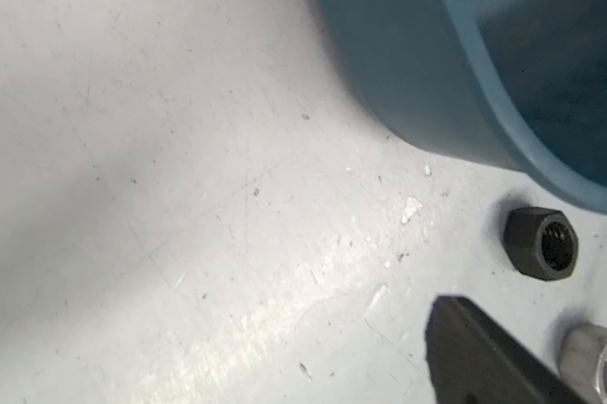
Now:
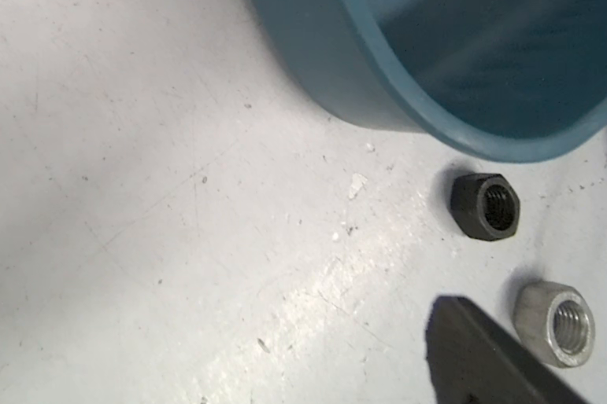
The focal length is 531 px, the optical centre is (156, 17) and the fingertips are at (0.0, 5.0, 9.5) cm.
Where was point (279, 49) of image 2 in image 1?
[343, 59]
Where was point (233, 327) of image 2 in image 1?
[276, 349]
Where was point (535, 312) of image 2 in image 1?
[583, 357]
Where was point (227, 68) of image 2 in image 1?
[287, 75]
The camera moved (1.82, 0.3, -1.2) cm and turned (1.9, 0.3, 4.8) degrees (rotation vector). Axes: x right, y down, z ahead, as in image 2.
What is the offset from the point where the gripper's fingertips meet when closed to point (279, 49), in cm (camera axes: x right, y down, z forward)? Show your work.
In image 1: (343, 59)
Lens distortion: small
Corrected for the turn = (343, 59) rotated by (-1.9, -0.3, -4.8) degrees = (344, 61)
Parallax in x = 344 - 279 = 65 px
Pixels from centre = 344 - 156 = 188 px
Depth = (focal length * move right - pixels from centre * move ahead) / parallax = (531 * 1.82 - 188 * (-1.2)) / 65 = (966.42 - (-225.6)) / 65 = 1192.02 / 65 = 18.3 cm
Right of the camera = (x - centre x) * depth / focal length = (279 - 156) * 18.3 / 531 = 4.2 cm
Down from the camera = (y - centre y) * depth / focal length = (49 - 17) * 18.3 / 531 = 1.1 cm
From the fingertips = (right, down, depth) - fingertips = (4.2, 1.1, 18.3) - (0.0, 5.0, 9.5) = (4.2, -3.9, 8.8) cm
Is that point where the fingertips would close? no
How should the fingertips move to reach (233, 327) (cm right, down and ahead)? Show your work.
In image 1: (276, 349)
Lens distortion: small
Corrected for the turn = (276, 349) rotated by (-1.9, -0.3, -4.8) degrees = (304, 362)
Parallax in x = 304 - 233 = 71 px
Pixels from centre = 304 - 156 = 148 px
Depth = (focal length * move right - pixels from centre * move ahead) / parallax = (531 * 1.82 - 148 * (-1.2)) / 71 = (966.42 - (-177.6)) / 71 = 1144.02 / 71 = 16.1 cm
Right of the camera ~ 2.3 cm
Down from the camera ~ 8.8 cm
From the fingertips = (right, down, depth) - fingertips = (2.3, 8.8, 16.1) - (0.0, 5.0, 9.5) = (2.3, 3.8, 6.6) cm
Is that point where the fingertips would close? no
